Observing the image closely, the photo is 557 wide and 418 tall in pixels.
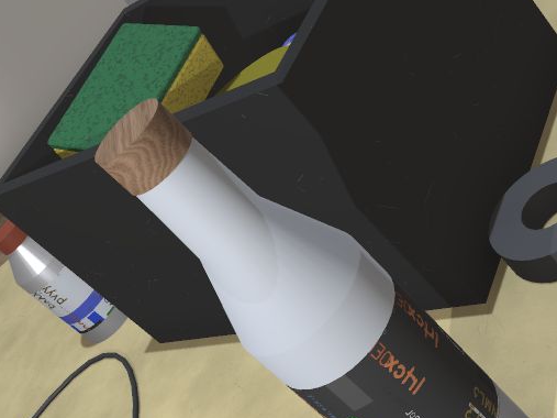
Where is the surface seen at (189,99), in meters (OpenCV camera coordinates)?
(-0.060, -0.073, 0.647)

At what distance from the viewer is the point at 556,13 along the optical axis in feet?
2.157

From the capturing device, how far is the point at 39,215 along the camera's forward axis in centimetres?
63.8

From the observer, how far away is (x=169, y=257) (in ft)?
2.009

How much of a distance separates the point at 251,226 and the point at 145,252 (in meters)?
0.289

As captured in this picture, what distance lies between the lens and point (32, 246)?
0.760 metres

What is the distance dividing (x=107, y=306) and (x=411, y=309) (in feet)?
1.493

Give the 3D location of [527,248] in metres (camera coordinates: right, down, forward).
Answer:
(0.127, 0.020, 0.487)

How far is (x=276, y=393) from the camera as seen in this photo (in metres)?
0.584

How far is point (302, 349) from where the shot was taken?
0.350 m

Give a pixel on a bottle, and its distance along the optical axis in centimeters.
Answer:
(57, 286), 76.5 centimeters

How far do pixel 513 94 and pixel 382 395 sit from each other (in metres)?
0.261

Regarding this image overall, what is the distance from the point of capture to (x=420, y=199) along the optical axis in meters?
0.488

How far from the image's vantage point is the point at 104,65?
0.664 metres

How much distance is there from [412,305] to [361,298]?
0.034 metres
